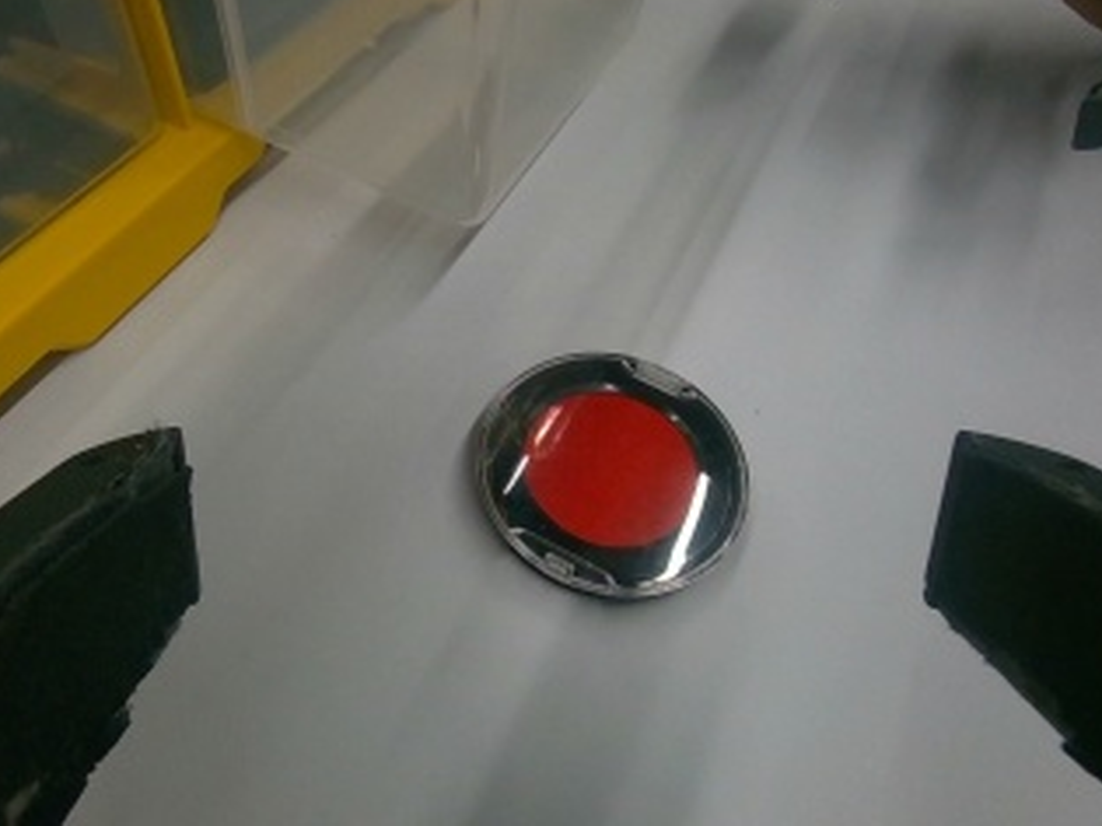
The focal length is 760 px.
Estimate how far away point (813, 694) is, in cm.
15.7
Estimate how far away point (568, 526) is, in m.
0.167
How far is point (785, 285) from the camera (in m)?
0.224
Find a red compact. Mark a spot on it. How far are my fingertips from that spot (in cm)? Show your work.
Where the fingertips would meet: at (558, 456), depth: about 11.4 cm
Red compact: at (610, 449), depth: about 17.8 cm
Ahead = object depth - fingertip depth = 17.8 - 11.4 = 6.4 cm
Right of the fingertips: about 1.8 cm
Down from the fingertips: about 0.3 cm
Straight-line distance = sqrt(ahead^2 + right^2 + down^2) = sqrt(6.4^2 + 1.8^2 + 0.3^2) = 6.7 cm
